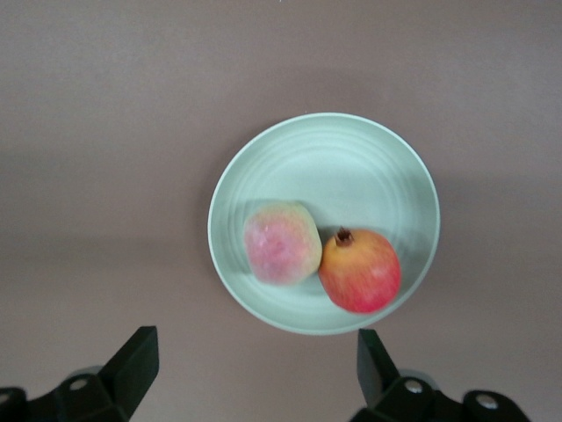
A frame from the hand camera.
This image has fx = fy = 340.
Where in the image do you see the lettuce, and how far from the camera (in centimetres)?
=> This photo doesn't show any lettuce.
